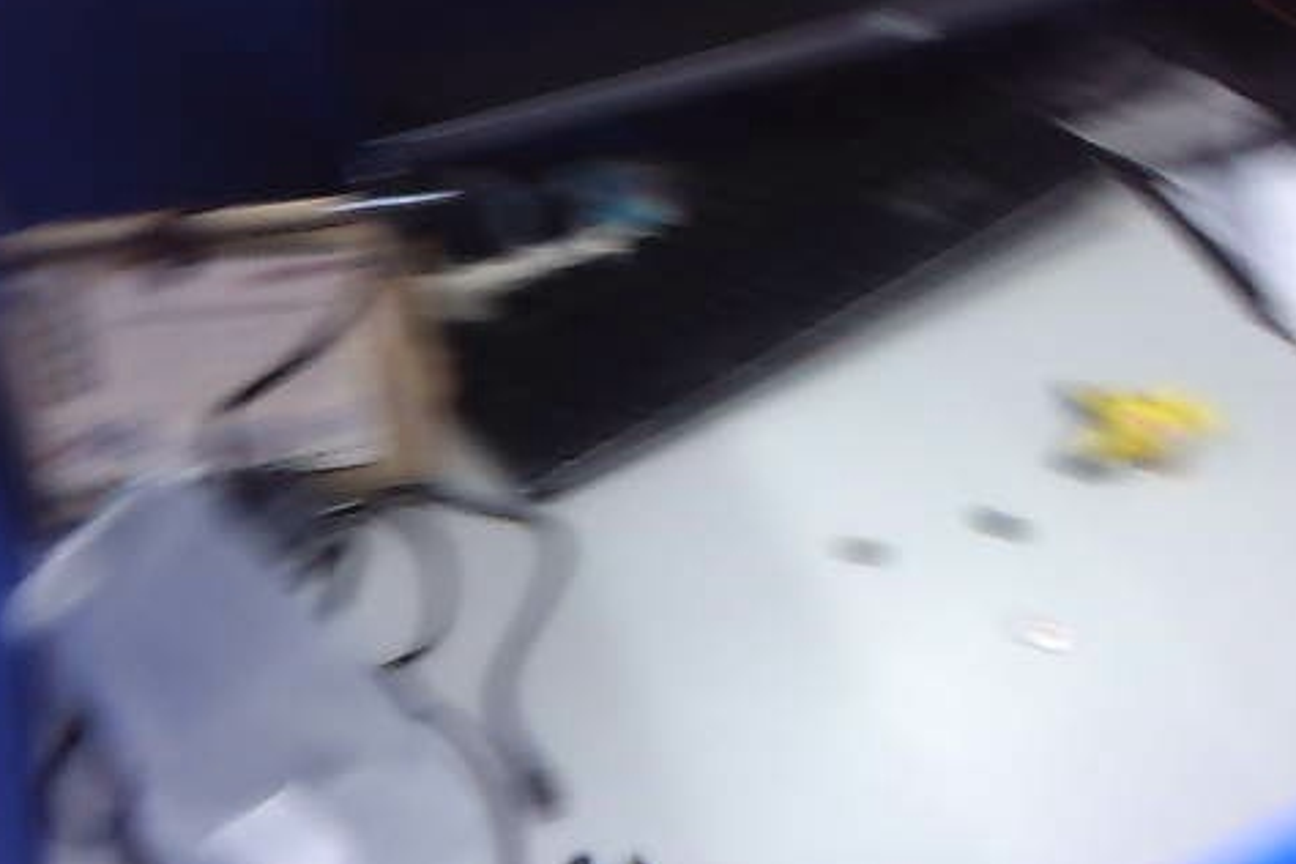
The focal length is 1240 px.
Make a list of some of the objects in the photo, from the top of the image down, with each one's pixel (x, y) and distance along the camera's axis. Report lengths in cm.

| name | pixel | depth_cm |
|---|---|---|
| black keyboard | [810, 211] | 75.7 |
| black cable | [329, 332] | 61.4 |
| yellow toy | [1155, 427] | 63.9 |
| small metal nut | [991, 520] | 61.4 |
| black cable | [425, 545] | 62.5 |
| small metal nut | [857, 550] | 60.6 |
| black cable | [553, 556] | 61.4 |
| small white object | [1048, 635] | 56.2 |

